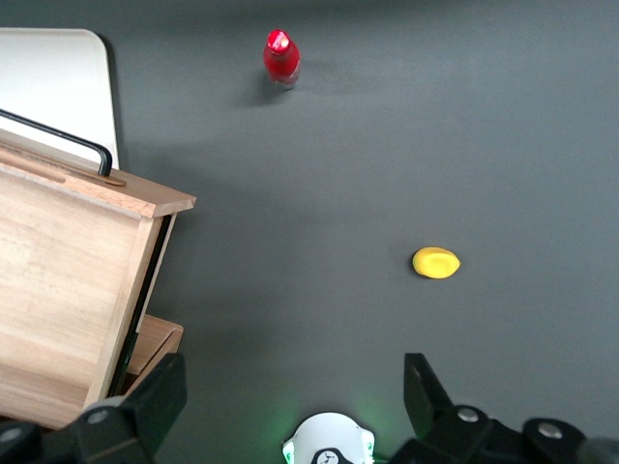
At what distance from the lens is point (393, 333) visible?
2.468ft

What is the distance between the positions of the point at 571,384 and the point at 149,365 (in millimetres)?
850

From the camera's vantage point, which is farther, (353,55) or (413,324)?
(413,324)

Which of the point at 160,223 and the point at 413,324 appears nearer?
the point at 160,223

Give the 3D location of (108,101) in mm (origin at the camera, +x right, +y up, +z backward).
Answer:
(-354, 226, -638)

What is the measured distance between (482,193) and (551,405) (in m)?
0.503

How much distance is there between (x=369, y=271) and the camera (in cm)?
72.5

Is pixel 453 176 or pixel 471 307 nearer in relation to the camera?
pixel 453 176

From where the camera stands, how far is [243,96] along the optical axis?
0.652 metres

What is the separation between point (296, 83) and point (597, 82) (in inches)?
21.83

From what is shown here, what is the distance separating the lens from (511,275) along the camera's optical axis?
0.742 metres

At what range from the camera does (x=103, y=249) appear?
47.5 centimetres

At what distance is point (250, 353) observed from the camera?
2.441ft

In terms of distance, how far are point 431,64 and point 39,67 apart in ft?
2.213

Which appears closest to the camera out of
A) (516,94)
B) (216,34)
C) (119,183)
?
(119,183)

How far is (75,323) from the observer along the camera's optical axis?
0.487m

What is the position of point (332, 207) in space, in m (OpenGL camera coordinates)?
(0.034, 0.047, -0.698)

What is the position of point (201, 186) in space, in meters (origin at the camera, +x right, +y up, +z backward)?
(-0.204, 0.084, -0.677)

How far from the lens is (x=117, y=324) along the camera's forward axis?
16.88 inches

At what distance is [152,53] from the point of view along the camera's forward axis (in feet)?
2.071

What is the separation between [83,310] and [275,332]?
35.2cm

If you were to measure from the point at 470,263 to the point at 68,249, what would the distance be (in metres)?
0.677

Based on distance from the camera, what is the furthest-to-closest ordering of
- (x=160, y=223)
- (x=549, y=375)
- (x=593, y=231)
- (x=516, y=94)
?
(x=549, y=375) → (x=593, y=231) → (x=516, y=94) → (x=160, y=223)
